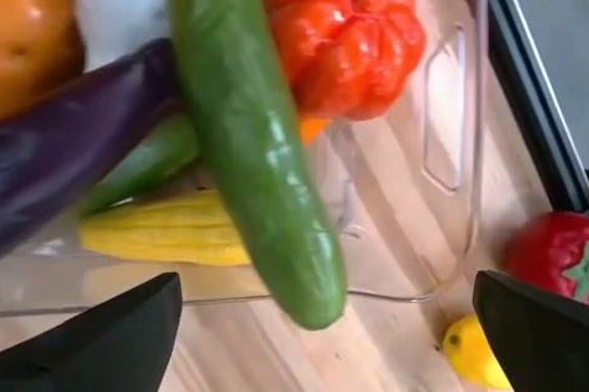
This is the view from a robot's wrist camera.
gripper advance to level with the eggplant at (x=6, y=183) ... 1.8 inches
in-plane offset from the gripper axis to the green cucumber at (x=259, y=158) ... left by 1.0 inches; up by 1.0 inches
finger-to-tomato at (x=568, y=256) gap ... 8.9 inches
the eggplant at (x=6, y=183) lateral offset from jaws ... left by 4.6 inches
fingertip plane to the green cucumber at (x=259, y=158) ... 2.0 inches
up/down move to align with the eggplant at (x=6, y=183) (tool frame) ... up by 0.7 inches
